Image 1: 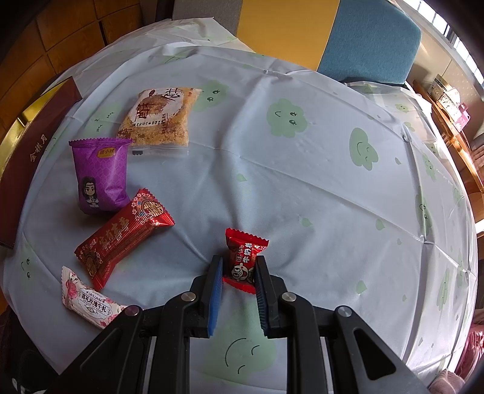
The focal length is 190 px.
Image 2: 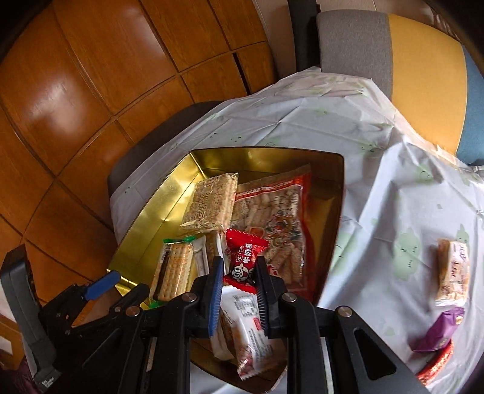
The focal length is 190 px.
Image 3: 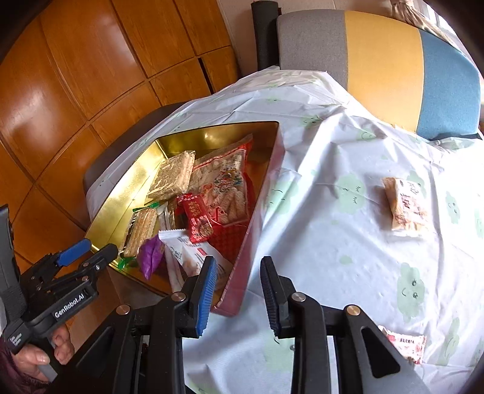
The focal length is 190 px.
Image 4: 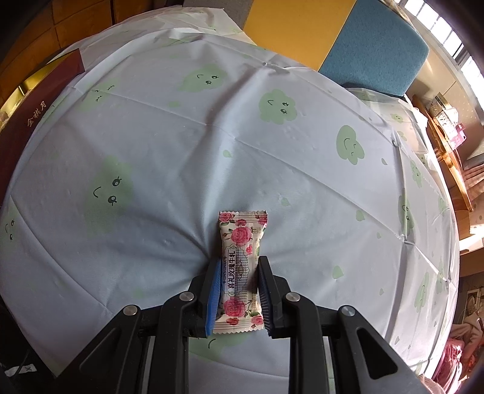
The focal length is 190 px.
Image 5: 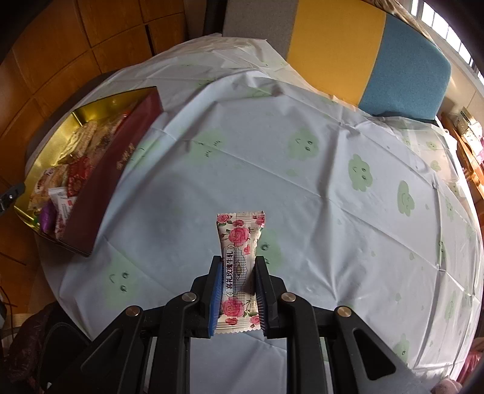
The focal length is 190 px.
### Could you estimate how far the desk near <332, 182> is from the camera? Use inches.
8.4

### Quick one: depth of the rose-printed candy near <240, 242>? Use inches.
4.6

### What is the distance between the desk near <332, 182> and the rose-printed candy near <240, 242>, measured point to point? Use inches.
6.4

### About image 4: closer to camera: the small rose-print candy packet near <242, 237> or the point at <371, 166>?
small rose-print candy packet near <242, 237>

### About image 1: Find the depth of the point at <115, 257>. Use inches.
4.0

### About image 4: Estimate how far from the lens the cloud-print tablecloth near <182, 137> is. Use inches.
5.7

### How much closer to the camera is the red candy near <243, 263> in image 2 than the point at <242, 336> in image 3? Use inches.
1.6

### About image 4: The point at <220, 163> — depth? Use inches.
5.7

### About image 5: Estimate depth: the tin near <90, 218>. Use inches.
6.5

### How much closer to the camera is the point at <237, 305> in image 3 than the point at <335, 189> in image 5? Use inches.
1.9

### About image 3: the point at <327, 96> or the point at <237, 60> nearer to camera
point at <327, 96>

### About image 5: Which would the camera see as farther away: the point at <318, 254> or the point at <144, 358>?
point at <318, 254>

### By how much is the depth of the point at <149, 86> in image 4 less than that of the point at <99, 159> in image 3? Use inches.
18.4

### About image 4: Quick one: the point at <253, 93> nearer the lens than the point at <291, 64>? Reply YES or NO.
YES

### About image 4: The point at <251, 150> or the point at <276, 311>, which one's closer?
point at <276, 311>

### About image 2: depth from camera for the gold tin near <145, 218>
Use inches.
11.2

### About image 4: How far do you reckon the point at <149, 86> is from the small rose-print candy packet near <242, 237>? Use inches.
7.7

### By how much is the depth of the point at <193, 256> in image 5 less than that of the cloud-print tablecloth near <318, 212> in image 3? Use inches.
1.4

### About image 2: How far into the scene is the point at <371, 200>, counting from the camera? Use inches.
7.9

